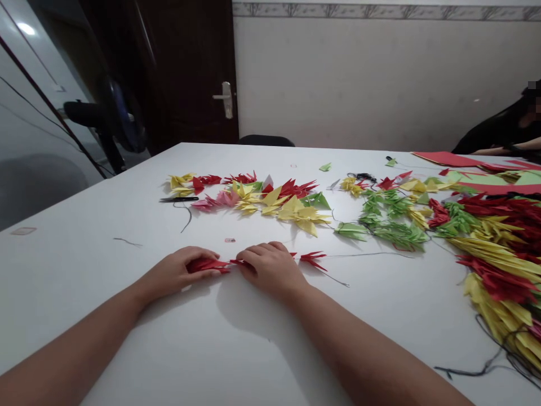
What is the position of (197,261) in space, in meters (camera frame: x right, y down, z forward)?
(-0.124, 0.130, 0.293)

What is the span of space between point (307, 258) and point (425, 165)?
3.004 feet

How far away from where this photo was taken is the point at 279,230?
40.9 cm

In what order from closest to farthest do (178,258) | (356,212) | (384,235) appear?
(178,258) → (384,235) → (356,212)

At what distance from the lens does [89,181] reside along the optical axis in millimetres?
1172

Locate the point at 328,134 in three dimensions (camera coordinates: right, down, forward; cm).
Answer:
(52.4, -83.3, 166.2)

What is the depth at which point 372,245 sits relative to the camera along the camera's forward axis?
384mm

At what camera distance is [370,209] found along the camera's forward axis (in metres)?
0.481

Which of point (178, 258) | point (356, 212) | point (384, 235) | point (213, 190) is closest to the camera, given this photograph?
point (178, 258)

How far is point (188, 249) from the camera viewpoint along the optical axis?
0.305 meters

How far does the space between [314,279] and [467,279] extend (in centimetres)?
27.1

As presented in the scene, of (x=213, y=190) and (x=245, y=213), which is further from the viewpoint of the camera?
(x=213, y=190)

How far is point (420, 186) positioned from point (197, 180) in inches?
29.27

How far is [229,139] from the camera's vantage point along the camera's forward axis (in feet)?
5.759

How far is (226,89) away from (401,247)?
5.977 feet

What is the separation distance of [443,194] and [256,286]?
2.415 ft

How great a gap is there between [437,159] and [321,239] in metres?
1.004

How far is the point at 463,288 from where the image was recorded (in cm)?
31.2

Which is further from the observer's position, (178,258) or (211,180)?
(211,180)

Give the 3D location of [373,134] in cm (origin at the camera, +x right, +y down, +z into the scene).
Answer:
(94.1, -83.3, 167.7)

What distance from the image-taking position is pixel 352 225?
16.43 inches

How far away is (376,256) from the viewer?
359 millimetres

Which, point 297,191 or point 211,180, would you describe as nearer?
point 297,191
